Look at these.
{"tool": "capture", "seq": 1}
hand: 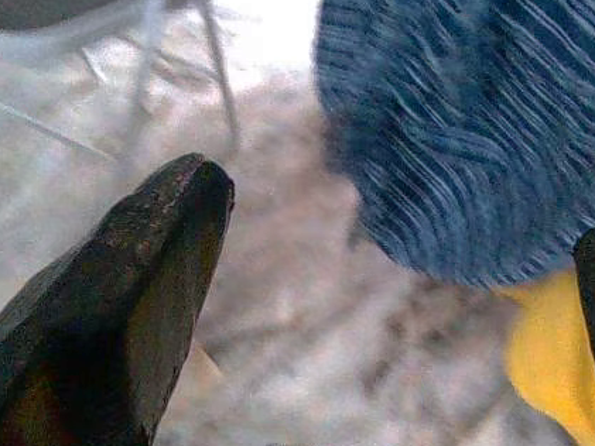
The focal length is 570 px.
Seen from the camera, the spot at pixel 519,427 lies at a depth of 855 millimetres.
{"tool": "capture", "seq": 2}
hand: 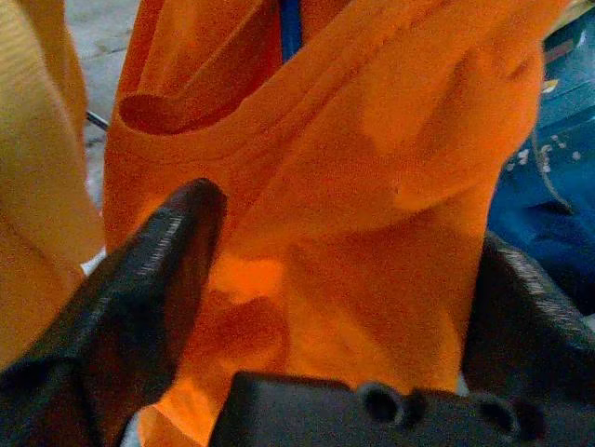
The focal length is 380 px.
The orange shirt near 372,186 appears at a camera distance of 79 millimetres.
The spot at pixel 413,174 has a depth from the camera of 75 millimetres.
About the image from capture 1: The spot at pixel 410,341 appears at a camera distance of 947 millimetres.
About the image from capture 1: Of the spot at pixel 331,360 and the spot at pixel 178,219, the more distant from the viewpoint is the spot at pixel 331,360.
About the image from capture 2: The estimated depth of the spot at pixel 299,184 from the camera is 88 millimetres.
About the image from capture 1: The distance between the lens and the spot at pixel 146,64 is 902 millimetres.
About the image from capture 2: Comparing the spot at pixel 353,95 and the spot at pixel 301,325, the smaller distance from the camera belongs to the spot at pixel 353,95.
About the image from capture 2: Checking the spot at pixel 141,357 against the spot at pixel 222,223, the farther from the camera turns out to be the spot at pixel 222,223.
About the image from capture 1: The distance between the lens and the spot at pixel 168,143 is 1248 millimetres.
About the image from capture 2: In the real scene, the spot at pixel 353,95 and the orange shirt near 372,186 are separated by 19 millimetres, point to point.
